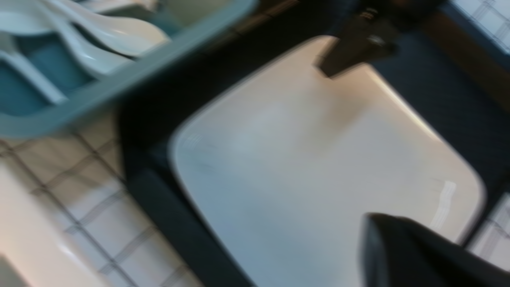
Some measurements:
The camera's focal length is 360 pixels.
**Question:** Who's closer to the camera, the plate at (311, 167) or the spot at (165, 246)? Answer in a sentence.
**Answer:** It's the spot at (165, 246).

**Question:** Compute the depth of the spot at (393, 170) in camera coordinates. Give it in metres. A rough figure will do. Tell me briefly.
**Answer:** Close to 0.35 m.

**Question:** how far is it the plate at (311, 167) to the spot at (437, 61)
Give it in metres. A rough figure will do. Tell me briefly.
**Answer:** Close to 0.22 m.

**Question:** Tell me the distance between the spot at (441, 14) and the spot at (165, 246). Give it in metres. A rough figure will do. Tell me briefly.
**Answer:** Around 0.40 m.

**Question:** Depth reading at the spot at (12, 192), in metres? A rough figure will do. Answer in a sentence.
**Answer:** I'd say 0.15 m.

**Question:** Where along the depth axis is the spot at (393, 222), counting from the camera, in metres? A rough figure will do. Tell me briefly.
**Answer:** Looks like 0.11 m.

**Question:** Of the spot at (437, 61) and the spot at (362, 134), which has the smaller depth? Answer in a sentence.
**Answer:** The spot at (362, 134) is nearer the lens.

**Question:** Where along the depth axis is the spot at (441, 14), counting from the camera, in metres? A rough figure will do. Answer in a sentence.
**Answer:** I'd say 0.43 m.

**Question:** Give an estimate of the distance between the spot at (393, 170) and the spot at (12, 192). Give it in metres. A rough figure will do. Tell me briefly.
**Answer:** Around 0.31 m.

